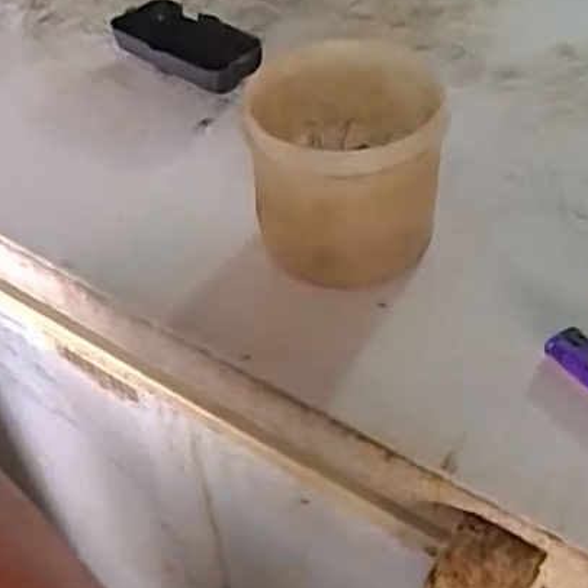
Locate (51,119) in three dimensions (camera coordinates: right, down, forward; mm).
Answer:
(-156, -112, 575)

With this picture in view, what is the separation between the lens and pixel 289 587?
561 mm

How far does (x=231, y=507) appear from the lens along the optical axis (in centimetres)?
52.9

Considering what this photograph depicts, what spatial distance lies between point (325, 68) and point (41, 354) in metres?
0.264

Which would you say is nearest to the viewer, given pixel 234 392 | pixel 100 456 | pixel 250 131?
pixel 250 131

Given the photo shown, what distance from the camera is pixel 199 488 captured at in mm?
536

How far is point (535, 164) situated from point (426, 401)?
0.614 ft

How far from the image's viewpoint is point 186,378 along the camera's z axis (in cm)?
46.2

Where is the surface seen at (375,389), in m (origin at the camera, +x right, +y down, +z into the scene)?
(0.037, 0.044, 0.405)

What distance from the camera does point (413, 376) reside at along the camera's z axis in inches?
16.21

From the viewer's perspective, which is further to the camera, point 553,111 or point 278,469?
point 553,111

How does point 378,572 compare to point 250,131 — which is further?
point 378,572

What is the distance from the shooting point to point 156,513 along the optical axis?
1.984 feet

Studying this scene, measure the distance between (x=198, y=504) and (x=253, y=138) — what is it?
0.256 meters

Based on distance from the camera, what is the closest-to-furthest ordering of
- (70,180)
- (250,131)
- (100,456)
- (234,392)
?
1. (250,131)
2. (234,392)
3. (70,180)
4. (100,456)

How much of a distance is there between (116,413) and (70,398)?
5.4cm

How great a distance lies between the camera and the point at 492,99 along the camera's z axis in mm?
550

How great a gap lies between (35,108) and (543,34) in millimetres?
365

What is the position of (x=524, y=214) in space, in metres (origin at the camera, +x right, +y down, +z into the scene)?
(0.127, -0.044, 0.481)

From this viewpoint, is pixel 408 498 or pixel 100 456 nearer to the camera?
pixel 408 498

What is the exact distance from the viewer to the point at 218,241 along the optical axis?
49.6 centimetres

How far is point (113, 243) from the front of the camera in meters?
0.497

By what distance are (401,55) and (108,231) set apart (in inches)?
7.44
